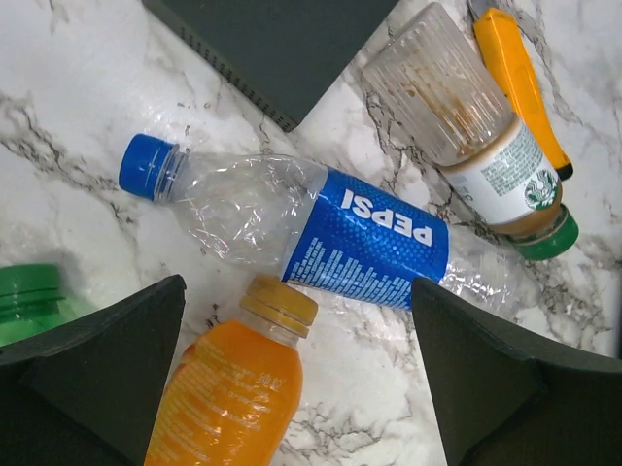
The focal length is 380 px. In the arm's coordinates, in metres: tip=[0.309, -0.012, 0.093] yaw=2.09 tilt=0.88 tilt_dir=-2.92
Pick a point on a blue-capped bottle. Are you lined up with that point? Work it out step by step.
Blue-capped bottle: pixel (293, 218)
Spot straight below the gripper: (265, 268)
Offset right in the picture ≈ 0.011 m
Offset up in the picture ≈ 0.027 m
Picture right, in the arm's axes = (cos(yaw), sin(yaw)) = (cos(2.09), sin(2.09)) = (-0.496, 0.868)
Picture up, in the arm's axes = (-sin(yaw), cos(yaw)) = (-0.868, -0.496)
Move = offset right * picture right + offset up * picture up = 0.011 * (-0.496, 0.868) + 0.027 * (-0.868, -0.496) = (-0.029, -0.004) m
Goal = tip + move = (0.309, -0.012) + (-0.029, -0.004) = (0.280, -0.016) m
Length of the move = sqrt((-0.029)^2 + (-0.004)^2) = 0.029 m
Lined up (within 0.02 m)? 0.029 >= 0.02, so no
